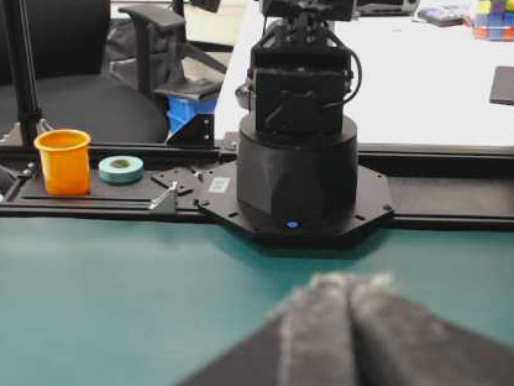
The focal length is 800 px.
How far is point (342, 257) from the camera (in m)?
0.757
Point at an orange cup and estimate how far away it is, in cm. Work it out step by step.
Location: (64, 161)
Edge pixels: (41, 163), (89, 163)
Size in pixels = 89 - 41 = 48 px
Actual size ≈ 4.8 cm
Depth = focal length × actual size / size in pixels = 800 × 4.8 / 48 = 80.0 cm
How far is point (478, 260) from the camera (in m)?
0.762
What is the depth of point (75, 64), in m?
2.064
